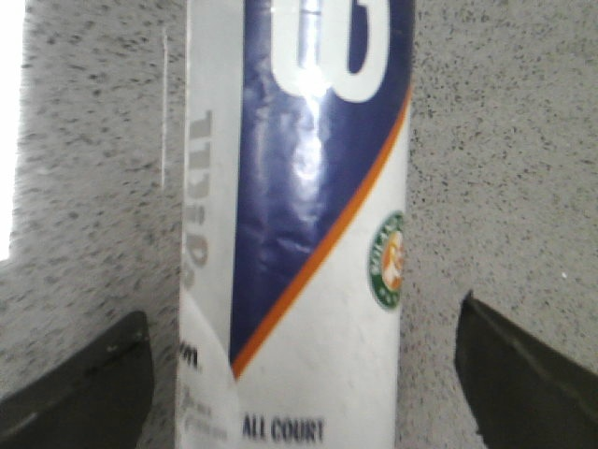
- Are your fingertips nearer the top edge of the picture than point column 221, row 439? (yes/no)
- yes
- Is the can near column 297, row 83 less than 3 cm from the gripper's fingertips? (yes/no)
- no
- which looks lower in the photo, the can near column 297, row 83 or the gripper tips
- the gripper tips
